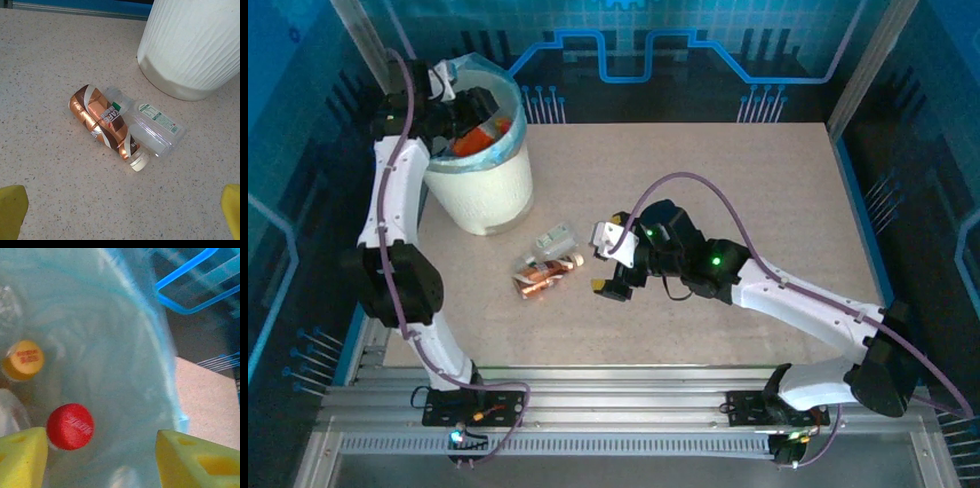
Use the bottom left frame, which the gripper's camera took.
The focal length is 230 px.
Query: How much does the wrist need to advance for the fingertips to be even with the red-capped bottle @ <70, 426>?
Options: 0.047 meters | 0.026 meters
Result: 0.047 meters
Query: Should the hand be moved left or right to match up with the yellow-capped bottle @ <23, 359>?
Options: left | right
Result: left
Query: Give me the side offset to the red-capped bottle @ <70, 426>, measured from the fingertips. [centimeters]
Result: 2.0 centimeters to the left
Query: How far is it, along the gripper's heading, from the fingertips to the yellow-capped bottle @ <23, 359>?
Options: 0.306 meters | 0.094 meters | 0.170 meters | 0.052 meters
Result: 0.094 meters
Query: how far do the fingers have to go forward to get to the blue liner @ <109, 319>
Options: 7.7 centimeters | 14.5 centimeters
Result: 7.7 centimeters
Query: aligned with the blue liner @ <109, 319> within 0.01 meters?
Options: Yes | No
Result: No
